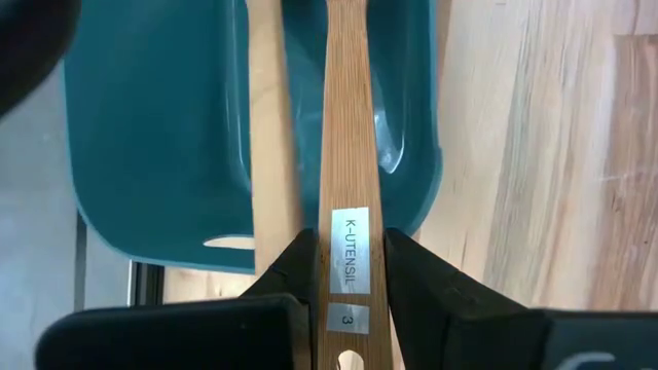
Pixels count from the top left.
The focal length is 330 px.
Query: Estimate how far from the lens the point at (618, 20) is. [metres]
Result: 0.185 metres.
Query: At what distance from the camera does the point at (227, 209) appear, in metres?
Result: 0.231 metres.
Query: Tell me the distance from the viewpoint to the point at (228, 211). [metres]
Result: 0.229 metres.
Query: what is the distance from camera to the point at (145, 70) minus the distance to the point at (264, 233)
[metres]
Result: 0.082 metres.
